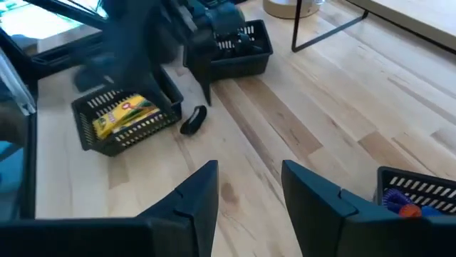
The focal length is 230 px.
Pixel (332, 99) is 0.0 inches above the work surface.
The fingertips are 7.9 inches off the work surface.
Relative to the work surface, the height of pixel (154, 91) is 4.9 inches.
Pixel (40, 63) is 1.1 inches above the work surface.
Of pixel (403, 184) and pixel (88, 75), pixel (403, 184) is lower.
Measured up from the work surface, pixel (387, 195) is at 1.4 inches.
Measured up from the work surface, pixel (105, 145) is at 1.2 inches.
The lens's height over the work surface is 11.8 inches.
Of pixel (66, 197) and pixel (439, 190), pixel (66, 197) is lower.
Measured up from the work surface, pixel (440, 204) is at 0.8 inches.
